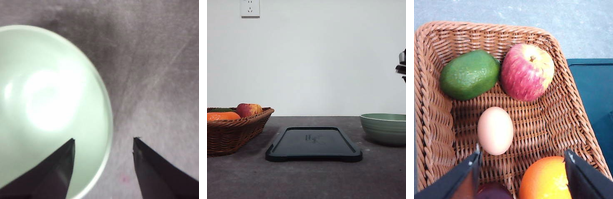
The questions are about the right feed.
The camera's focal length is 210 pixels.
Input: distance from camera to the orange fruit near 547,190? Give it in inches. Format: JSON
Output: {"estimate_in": 8.3}
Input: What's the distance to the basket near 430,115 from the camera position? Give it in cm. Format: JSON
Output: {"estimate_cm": 22.1}
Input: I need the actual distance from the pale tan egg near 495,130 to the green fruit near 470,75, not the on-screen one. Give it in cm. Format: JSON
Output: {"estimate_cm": 7.2}
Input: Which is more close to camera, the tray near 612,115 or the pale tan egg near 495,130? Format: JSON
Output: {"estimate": "pale tan egg"}
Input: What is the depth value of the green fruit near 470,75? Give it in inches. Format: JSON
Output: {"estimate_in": 9.9}
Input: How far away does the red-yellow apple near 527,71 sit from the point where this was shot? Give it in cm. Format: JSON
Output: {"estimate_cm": 25.9}
